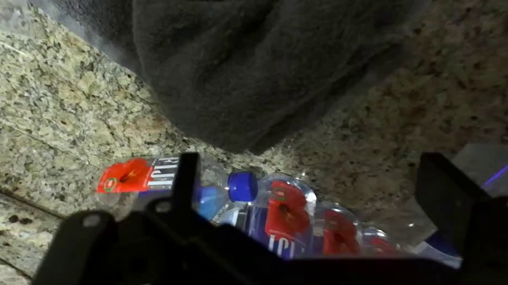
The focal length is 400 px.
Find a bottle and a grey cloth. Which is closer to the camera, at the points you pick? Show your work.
Bottle: pixel (281, 212), depth ≈ 39.5 cm
Grey cloth: pixel (252, 18), depth ≈ 22.1 cm
Depths: 22.1 < 39.5
Closer: grey cloth
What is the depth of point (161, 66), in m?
0.229
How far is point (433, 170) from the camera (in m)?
0.150
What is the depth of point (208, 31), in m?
0.214
